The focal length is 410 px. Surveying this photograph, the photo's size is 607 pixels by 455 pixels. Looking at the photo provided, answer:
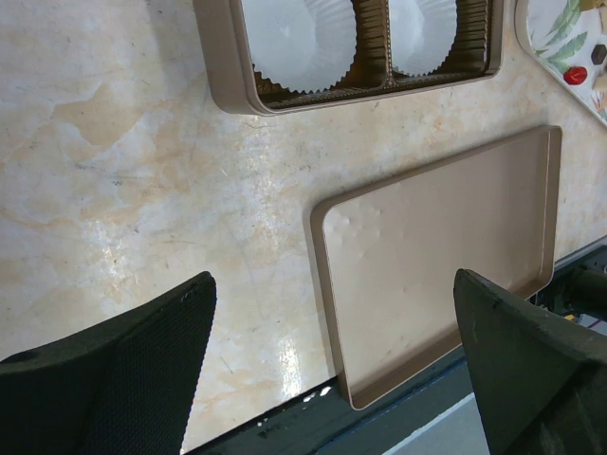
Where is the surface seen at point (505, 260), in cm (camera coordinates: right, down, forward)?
(23.6, 3.8, 45.9)

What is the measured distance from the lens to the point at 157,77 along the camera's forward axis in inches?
9.33

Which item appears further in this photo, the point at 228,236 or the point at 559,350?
the point at 228,236

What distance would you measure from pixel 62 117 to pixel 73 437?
0.195m

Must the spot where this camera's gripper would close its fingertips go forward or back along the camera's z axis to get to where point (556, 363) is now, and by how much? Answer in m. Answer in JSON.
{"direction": "back", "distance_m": 0.072}

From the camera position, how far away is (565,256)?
0.535 m

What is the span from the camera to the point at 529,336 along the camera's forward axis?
0.287 ft

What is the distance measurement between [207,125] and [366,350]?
0.797ft

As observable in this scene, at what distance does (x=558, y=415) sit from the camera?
0.076m

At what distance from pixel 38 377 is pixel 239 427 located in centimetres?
30.1

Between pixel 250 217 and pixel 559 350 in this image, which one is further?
pixel 250 217

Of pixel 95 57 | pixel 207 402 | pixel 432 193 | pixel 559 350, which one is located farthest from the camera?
pixel 432 193

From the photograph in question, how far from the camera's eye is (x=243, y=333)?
309mm

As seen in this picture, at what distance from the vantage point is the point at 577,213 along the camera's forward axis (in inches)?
20.55

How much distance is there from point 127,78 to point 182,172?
59 mm

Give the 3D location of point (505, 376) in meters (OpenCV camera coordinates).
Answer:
(0.051, 0.038, 0.100)

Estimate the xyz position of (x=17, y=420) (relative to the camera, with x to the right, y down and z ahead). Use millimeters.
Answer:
(-40, 27, 60)

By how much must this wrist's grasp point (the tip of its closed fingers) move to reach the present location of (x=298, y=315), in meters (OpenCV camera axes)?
(-0.015, 0.051, 0.182)

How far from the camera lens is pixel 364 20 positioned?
255mm

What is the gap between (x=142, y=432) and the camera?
3.75 inches

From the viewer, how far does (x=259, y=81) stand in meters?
0.232

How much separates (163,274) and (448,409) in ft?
1.235

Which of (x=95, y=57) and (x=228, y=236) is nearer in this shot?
(x=95, y=57)

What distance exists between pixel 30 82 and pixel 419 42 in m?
0.244

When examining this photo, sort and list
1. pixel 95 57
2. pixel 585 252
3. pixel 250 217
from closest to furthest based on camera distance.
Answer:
pixel 95 57
pixel 250 217
pixel 585 252

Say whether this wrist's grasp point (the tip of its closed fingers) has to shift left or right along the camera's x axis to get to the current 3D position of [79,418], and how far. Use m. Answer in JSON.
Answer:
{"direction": "left", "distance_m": 0.050}

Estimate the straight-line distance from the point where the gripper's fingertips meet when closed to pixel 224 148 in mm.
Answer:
150
